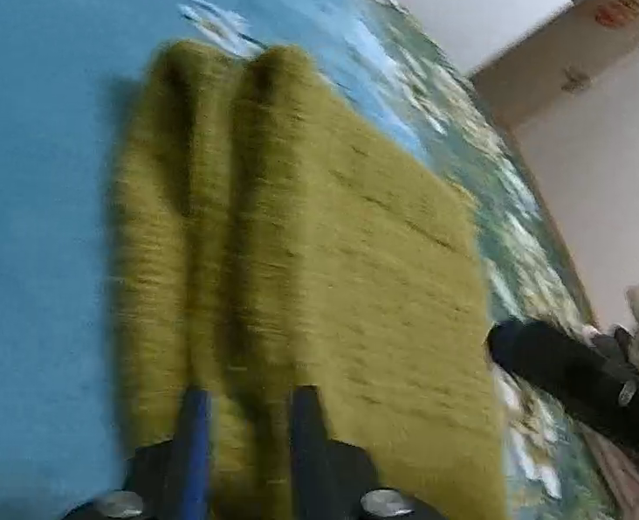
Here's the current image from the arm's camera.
| point (236, 215) depth value | 21.8 cm |
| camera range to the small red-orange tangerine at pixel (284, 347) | not in this picture |
| farthest of point (48, 268) and point (350, 128) | point (350, 128) |
